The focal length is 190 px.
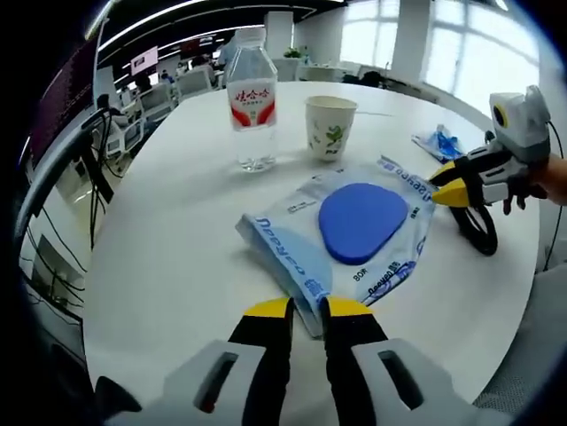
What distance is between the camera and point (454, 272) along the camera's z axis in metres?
0.14

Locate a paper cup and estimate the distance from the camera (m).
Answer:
(330, 127), 0.207 m

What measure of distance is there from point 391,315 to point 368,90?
102.9 centimetres

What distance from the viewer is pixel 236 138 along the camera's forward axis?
19.4 cm

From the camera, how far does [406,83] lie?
5.709 feet

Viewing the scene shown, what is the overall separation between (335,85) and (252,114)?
2.811 feet

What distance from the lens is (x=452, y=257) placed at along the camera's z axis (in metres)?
0.15

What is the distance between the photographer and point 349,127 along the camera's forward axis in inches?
8.70

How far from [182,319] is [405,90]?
9.518ft

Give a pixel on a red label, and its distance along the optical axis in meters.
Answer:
[251,107], 0.163 meters

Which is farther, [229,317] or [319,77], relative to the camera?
[319,77]

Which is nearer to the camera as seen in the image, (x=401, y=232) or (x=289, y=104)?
(x=401, y=232)

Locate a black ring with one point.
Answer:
(476, 227)

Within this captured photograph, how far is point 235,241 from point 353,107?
0.20 m

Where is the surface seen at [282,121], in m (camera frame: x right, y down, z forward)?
(-0.042, -0.205, 0.356)

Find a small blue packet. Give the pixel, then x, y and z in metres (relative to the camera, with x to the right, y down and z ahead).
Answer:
(436,142), at (0.276, -0.157, 0.290)

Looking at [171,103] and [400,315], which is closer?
[400,315]

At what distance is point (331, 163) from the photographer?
24.9 centimetres

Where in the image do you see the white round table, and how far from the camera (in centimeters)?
(168, 230), 16.4 centimeters

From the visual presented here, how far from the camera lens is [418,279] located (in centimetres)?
14.1

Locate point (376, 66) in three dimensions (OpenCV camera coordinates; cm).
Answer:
(136.5, -281.4, 240.2)

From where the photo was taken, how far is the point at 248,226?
0.14 m
